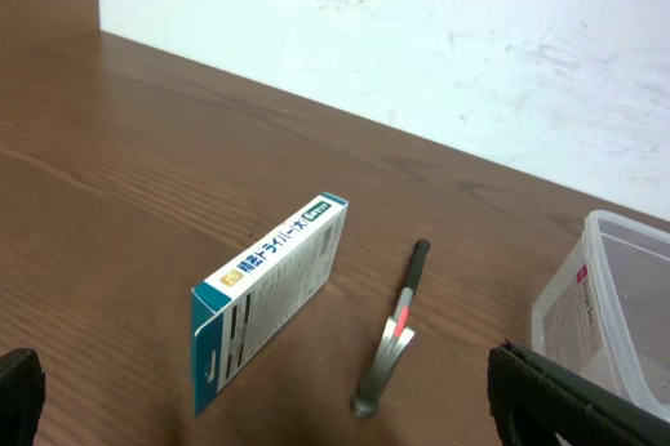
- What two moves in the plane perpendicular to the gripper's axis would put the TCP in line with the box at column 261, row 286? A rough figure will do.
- 1 cm to the left, then 6 cm down
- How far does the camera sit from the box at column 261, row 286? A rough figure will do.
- 23 cm
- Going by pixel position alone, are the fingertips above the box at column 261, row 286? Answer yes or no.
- No
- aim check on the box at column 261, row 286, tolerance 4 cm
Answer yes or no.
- No
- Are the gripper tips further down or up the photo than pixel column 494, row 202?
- Down
